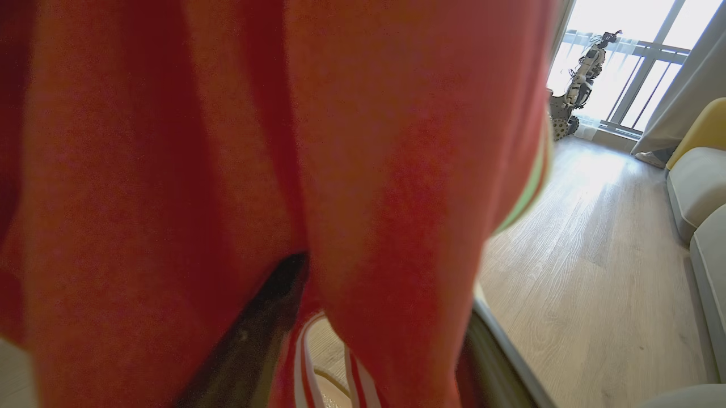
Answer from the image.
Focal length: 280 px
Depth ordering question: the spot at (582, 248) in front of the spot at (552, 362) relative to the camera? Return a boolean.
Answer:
False
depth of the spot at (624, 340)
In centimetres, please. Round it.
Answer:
73 cm
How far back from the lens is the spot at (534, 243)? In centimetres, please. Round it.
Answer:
107 cm
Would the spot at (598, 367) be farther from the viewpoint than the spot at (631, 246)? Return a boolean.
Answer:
False
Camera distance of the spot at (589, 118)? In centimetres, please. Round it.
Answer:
280 cm
